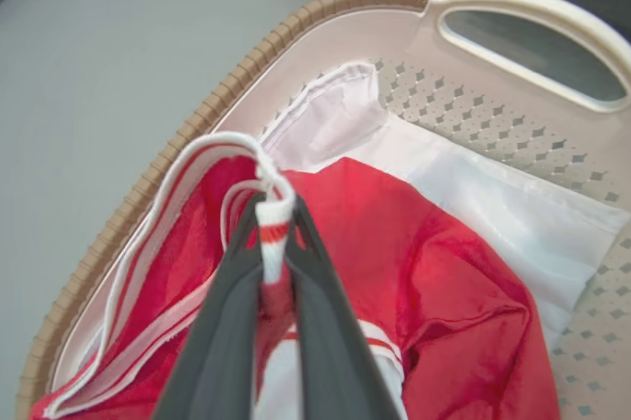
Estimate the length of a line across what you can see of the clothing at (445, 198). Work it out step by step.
Physical span ≈ 21.2 cm
Opposite edges: (288, 108), (588, 281)
Span in pixels = √((588 - 288)² + (281 - 108)²) = 346 px
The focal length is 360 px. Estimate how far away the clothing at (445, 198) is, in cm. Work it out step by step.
Depth = focal length · physical span / span in pixels = 360 · 21.2 / 346 = 22.1 cm
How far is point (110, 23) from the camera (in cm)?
41.5
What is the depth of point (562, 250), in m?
0.211
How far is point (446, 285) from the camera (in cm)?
19.4
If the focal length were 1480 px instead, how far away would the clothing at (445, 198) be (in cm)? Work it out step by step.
Depth = focal length · physical span / span in pixels = 1480 · 21.2 / 346 = 90.7 cm
